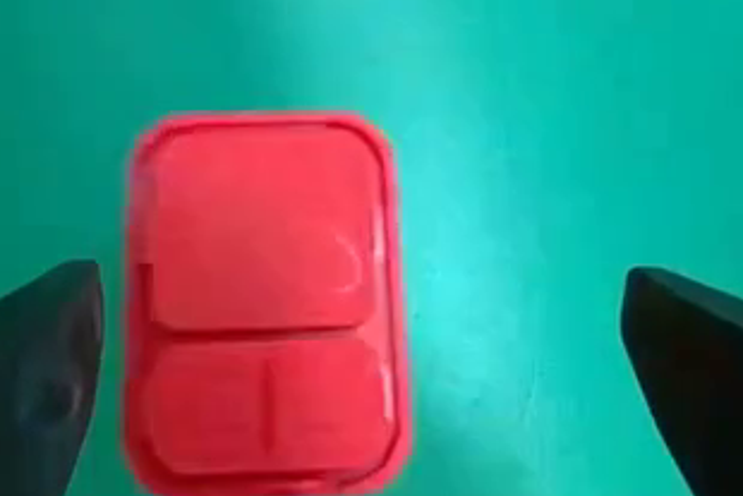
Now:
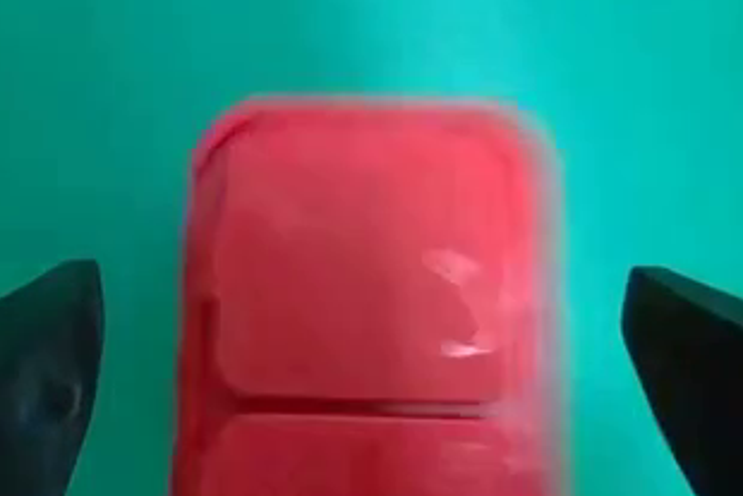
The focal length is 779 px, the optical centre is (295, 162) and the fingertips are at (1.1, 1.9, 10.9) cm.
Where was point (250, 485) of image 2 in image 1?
[183, 396]
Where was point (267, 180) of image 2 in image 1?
[189, 172]
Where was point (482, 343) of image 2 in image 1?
[351, 283]
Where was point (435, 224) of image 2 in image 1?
[319, 200]
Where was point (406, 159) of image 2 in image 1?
[295, 153]
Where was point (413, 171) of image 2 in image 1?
[301, 162]
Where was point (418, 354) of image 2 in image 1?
[305, 292]
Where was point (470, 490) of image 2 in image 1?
[343, 388]
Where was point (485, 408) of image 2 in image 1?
[354, 330]
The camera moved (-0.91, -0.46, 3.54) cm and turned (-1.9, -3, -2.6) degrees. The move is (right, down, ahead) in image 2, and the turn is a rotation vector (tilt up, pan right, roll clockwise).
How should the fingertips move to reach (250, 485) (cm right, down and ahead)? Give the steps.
In image 1: (183, 396)
Lens distortion: small
With the camera's turn undone = (183, 396) rotated by (1.9, 3, 2.6) degrees = (215, 362)
Disparity in y = 362 - 485 = -123 px
Pixels from centre = 362 - 162 = 200 px
Depth = (focal length · move down - pixels from centre · move ahead) / disparity = (779 · (-0.46) - 200 · 3.54) / (-123) = (-358.34 - 708) / (-123) = -1066.34 / (-123) = 8.7 cm
Right of the camera = (x - centre x) · depth / focal length = (250 - 295) · 8.7 / 779 = -0.5 cm
Down from the camera = (y - centre y) · depth / focal length = (485 - 162) · 8.7 / 779 = 3.6 cm
Offset = (right, down, depth) - fingertips = (-0.5, 3.6, 8.7) - (1.1, 1.9, 10.9) = (-1.6, 1.7, -2.2) cm
Would the fingertips close on that exact spot? maybe
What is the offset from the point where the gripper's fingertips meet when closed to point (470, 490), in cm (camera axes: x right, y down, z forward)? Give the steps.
In image 1: (343, 388)
Lens distortion: small
With the camera's turn undone = (343, 388) rotated by (1.9, 3, 2.6) degrees = (374, 364)
Disparity in y = 364 - 490 = -126 px
Pixels from centre = 364 - 162 = 202 px
Depth = (focal length · move down - pixels from centre · move ahead) / disparity = (779 · (-0.46) - 202 · 3.54) / (-126) = (-358.34 - 715.08) / (-126) = -1073.42 / (-126) = 8.5 cm
Right of the camera = (x - centre x) · depth / focal length = (470 - 295) · 8.5 / 779 = 1.9 cm
Down from the camera = (y - centre y) · depth / focal length = (490 - 162) · 8.5 / 779 = 3.6 cm
Offset = (right, down, depth) - fingertips = (1.9, 3.6, 8.5) - (1.1, 1.9, 10.9) = (0.8, 1.7, -2.4) cm
Would the fingertips close on that exact spot? maybe
